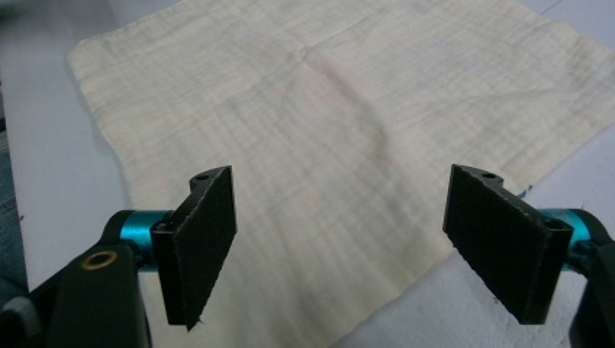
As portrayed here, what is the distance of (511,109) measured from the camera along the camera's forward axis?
0.17 m

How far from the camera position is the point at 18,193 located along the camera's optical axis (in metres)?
0.18

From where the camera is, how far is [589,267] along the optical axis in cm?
6.3

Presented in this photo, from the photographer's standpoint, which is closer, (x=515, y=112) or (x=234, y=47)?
(x=515, y=112)

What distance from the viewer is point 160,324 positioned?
0.13 m

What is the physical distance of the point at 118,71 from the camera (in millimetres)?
233

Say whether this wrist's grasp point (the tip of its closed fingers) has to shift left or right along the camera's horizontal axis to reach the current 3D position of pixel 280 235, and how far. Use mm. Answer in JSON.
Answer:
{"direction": "left", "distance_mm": 21}

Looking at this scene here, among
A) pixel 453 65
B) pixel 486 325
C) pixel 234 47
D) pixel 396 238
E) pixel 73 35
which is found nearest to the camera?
pixel 486 325

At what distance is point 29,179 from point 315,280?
0.18 meters

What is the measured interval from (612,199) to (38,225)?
27.7cm

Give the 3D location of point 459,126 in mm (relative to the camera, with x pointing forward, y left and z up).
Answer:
(168, -81, 25)

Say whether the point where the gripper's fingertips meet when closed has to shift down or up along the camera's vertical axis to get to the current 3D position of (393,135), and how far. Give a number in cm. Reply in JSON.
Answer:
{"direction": "up", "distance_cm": 2.7}

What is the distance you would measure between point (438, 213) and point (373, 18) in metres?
0.16

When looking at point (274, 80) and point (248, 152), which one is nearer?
point (248, 152)

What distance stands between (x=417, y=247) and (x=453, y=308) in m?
0.03

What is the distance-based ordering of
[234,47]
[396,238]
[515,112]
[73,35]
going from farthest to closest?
[73,35] > [234,47] > [515,112] > [396,238]

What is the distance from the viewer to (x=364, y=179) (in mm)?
157

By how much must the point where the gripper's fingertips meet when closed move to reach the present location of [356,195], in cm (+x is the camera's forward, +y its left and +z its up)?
(4.0, -1.5, -0.4)

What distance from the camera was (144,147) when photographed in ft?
0.61

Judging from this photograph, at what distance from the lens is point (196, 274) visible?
0.243 feet

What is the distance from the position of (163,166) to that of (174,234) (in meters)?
0.12

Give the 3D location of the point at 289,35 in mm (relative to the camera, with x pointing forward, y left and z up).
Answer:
(234, 13, 103)

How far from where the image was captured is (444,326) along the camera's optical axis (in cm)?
11.6

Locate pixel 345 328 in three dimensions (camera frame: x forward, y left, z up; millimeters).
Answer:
(120, -15, -59)

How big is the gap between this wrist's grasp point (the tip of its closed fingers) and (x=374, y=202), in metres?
0.04

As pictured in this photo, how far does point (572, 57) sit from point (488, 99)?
65mm

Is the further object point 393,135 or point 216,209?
point 393,135
